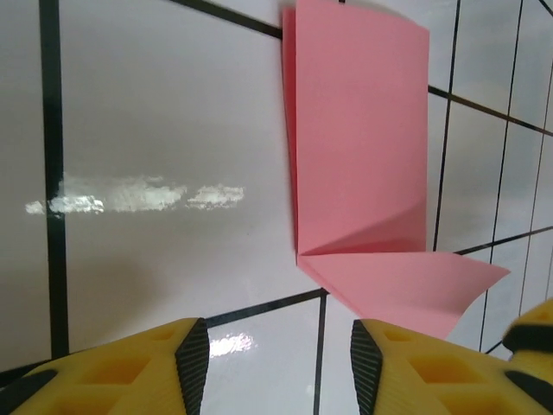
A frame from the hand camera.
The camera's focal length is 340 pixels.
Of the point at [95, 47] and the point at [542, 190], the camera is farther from the point at [542, 190].
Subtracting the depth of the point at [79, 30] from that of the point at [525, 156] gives nine inches.
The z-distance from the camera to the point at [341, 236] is six inches.
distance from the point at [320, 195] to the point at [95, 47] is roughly four inches
